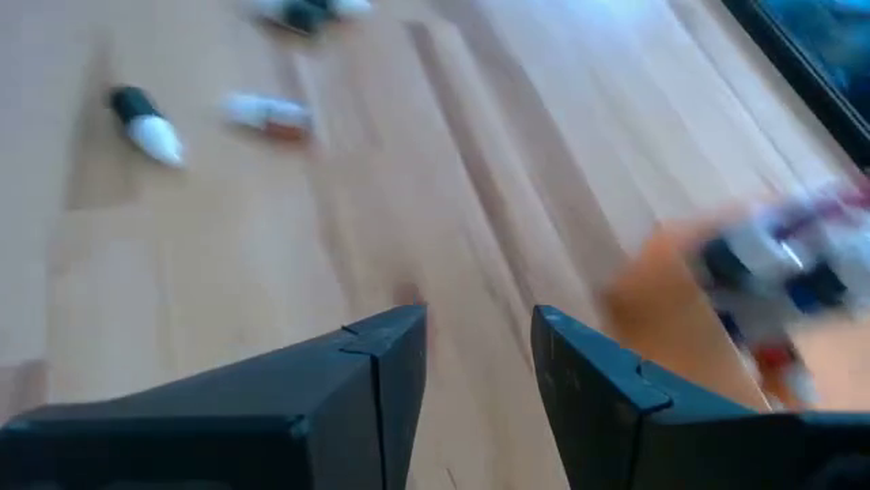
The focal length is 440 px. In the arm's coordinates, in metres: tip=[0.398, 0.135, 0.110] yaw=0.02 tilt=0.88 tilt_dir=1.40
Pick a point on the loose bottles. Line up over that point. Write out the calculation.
Loose bottles: pixel (143, 129)
Where the gripper would land: (409, 402)
Error right in the image ≈ -0.147 m
Error up in the image ≈ 0.122 m
Image right, in the arm's axes = (cos(yaw), sin(yaw)) = (cos(0.02), sin(0.02)) = (1.000, 0.020)
Image up, in the arm's axes = (-sin(yaw), cos(yaw)) = (-0.020, 1.000)
Move = error right · image right + error up · image up = -0.147 · (1.000, 0.020) + 0.122 · (-0.020, 1.000) = (-0.149, 0.119) m
Goal = tip + move = (0.398, 0.135) + (-0.149, 0.119) = (0.249, 0.254) m
Length of the move = √((-0.149)² + 0.119²) = 0.191 m
Lined up to begin with (within 0.02 m)? 0.191 ≥ 0.02, so no
